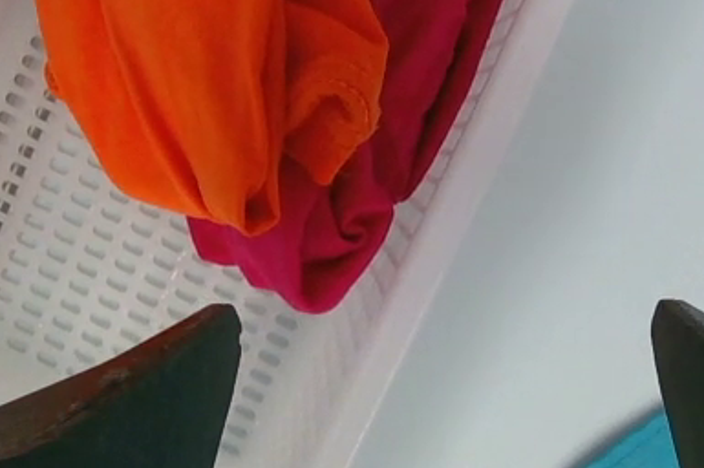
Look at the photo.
To tow the basket located at <13, 271> toward the nearer side edge of the picture, do you pull it right?
A) yes
B) no
Answer: B) no
Should a planner that only sees the left half of the picture be able to grasp the fabric located at <213, 30>?
A) no
B) yes
Answer: B) yes
If the photo were flipped horizontally, which side would the basket located at <13, 271> be on, left or right?
A) left
B) right
Answer: B) right
